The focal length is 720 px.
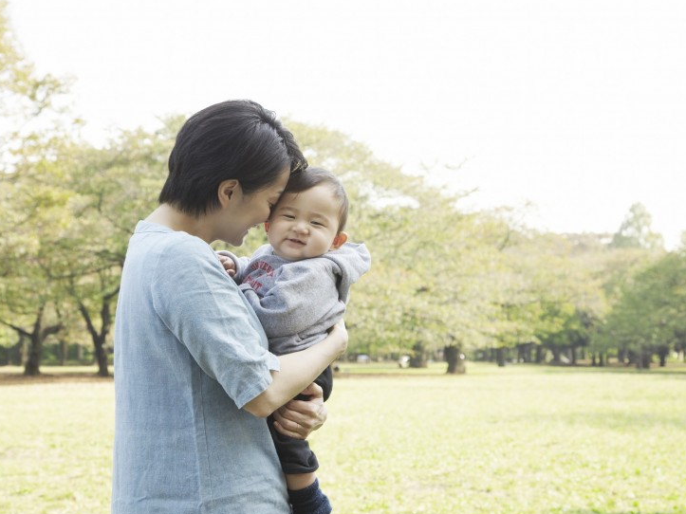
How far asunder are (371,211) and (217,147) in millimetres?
23980

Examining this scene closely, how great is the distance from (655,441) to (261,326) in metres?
10.4

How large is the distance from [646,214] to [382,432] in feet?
176

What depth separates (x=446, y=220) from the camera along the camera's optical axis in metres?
28.2

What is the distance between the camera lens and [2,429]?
11506 mm

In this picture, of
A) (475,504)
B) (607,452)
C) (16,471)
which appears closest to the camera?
(475,504)

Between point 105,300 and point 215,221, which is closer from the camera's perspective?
point 215,221

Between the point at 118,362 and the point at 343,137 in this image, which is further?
the point at 343,137

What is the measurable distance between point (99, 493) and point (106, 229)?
18980mm

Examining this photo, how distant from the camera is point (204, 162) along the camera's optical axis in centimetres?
170

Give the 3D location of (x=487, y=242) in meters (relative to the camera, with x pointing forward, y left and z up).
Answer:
(36.09, -7.22, 0.74)

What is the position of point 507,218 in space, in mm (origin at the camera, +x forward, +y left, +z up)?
(37195, -8470, 1985)

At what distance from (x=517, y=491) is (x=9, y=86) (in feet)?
40.3

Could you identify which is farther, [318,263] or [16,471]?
[16,471]

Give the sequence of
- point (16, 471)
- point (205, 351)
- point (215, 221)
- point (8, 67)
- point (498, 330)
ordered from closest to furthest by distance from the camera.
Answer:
point (205, 351)
point (215, 221)
point (16, 471)
point (8, 67)
point (498, 330)

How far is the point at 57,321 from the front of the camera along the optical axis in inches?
1271

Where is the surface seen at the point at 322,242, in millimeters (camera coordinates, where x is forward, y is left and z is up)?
(2111, 61, 43)

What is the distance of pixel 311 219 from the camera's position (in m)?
2.13

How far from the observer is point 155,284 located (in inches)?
61.7

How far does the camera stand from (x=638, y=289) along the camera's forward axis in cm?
3902

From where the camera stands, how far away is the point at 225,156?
1698mm

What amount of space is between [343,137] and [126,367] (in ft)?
80.2

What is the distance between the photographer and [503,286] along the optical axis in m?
32.4
